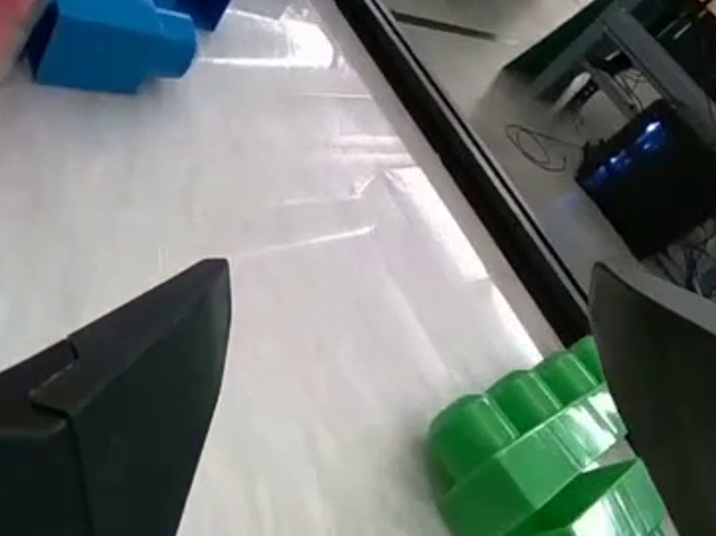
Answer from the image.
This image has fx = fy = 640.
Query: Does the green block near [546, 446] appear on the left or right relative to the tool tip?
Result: right
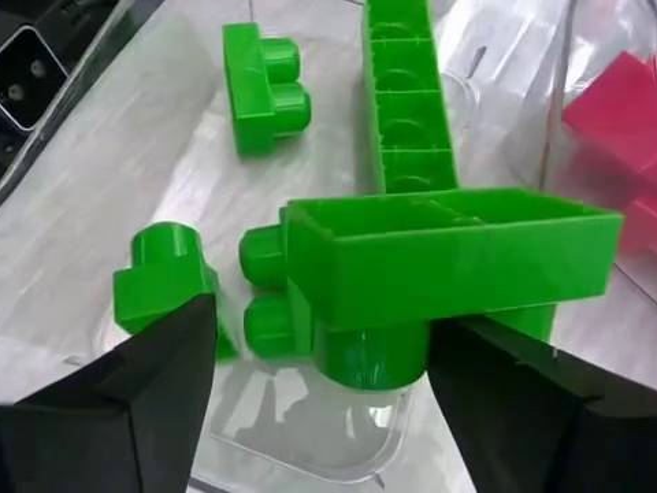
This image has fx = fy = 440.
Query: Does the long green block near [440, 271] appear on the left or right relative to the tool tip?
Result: right
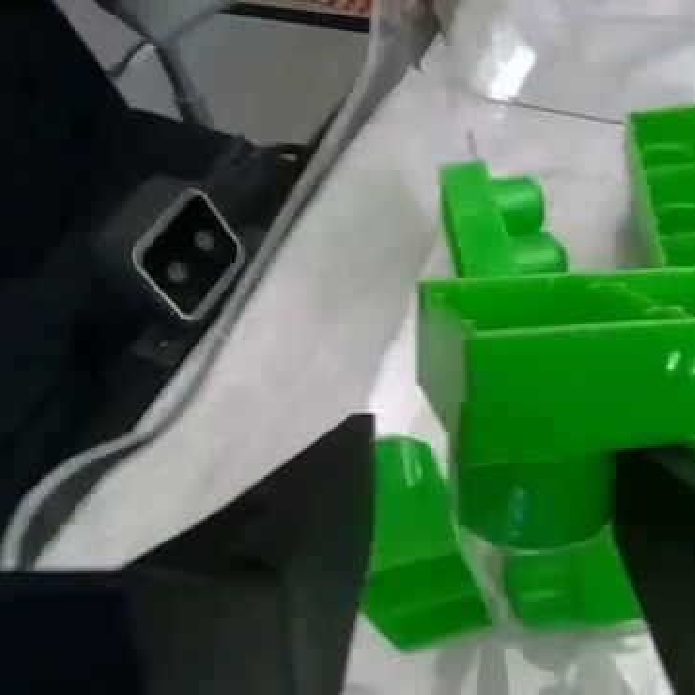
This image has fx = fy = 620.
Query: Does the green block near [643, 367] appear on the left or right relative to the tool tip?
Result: right
